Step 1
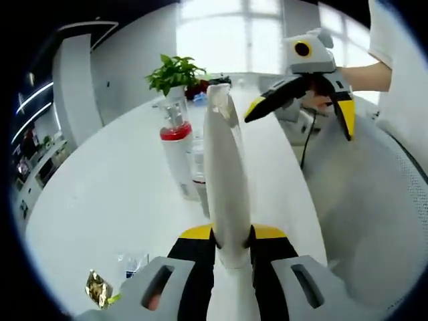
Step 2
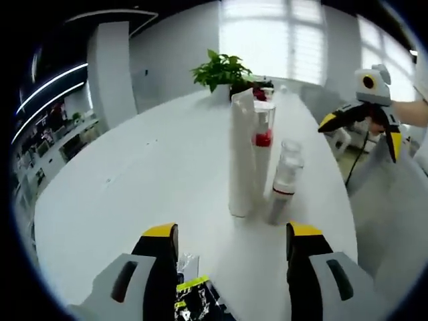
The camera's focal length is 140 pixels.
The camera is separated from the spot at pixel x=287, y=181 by 14.8 cm.
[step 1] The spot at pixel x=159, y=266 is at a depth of 5.0 cm.
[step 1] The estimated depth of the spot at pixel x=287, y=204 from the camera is 22.4 cm.
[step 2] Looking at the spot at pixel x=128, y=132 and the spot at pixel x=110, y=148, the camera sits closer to the spot at pixel x=110, y=148.
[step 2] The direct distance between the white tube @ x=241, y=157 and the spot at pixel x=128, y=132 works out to 71.5 cm.
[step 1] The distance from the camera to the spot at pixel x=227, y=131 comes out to 6.7 cm.
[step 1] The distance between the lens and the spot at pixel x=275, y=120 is 53.6 cm.
